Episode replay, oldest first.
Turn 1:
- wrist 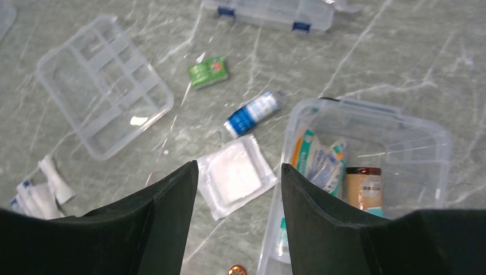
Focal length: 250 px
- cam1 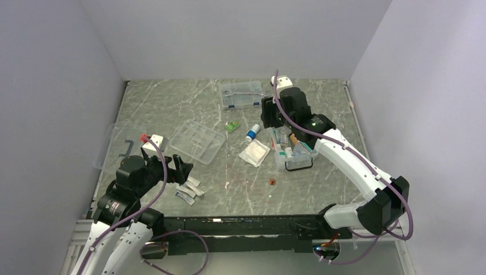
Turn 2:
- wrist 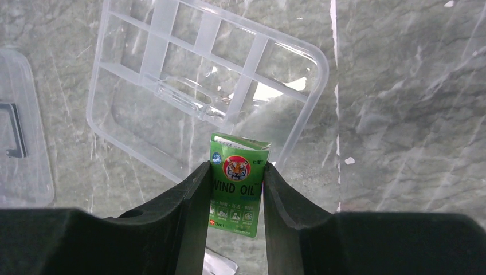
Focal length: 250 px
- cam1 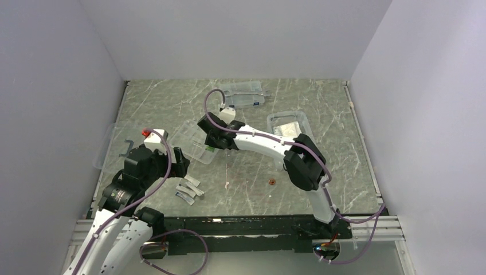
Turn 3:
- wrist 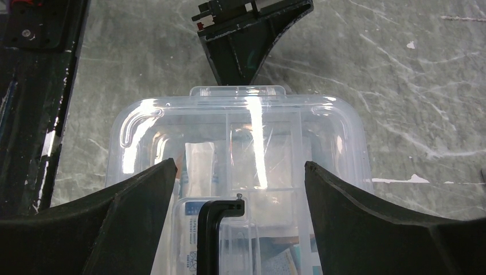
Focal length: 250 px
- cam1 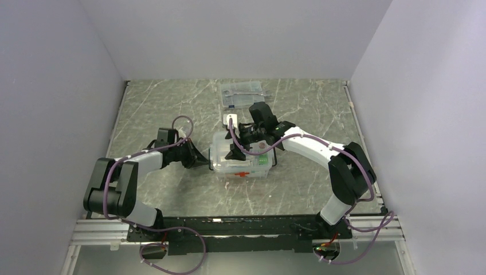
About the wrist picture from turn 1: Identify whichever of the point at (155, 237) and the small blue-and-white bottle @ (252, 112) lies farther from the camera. small blue-and-white bottle @ (252, 112)
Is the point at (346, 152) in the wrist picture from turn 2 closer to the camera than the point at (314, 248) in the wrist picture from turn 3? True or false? False.
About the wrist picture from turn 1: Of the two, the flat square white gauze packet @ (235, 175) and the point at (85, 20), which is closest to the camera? flat square white gauze packet @ (235, 175)
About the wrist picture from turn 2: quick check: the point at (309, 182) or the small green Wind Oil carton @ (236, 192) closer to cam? small green Wind Oil carton @ (236, 192)
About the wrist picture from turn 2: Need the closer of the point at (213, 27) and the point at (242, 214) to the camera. point at (242, 214)
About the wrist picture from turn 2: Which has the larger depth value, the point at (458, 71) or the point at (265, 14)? point at (265, 14)
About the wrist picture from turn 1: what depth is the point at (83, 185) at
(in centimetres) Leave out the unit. 40.0
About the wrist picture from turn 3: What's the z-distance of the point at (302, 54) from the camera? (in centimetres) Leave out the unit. 32.2
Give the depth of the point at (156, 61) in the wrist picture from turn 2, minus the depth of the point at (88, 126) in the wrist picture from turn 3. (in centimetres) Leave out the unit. -5.2
